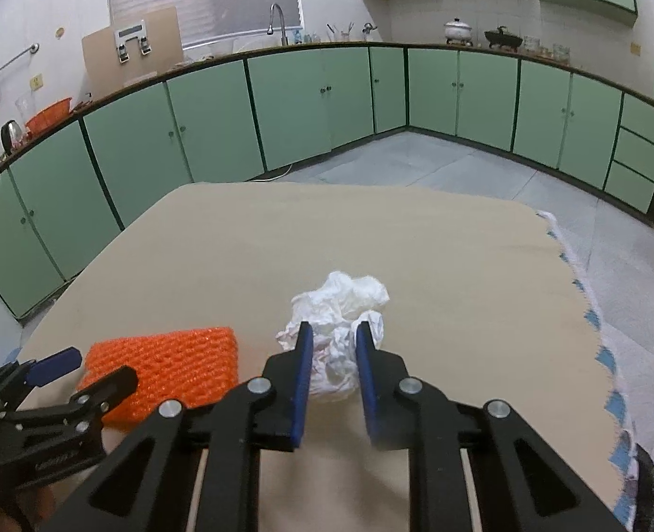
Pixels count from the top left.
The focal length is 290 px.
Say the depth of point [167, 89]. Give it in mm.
Roughly 1024 mm.
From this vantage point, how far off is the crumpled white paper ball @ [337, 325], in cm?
Roughly 12.8 cm.
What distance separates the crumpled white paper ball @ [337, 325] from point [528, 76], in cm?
Roughly 202.9 cm.
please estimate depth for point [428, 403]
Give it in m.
Roughly 0.067 m.
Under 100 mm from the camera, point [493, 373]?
No.
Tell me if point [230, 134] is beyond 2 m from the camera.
No.
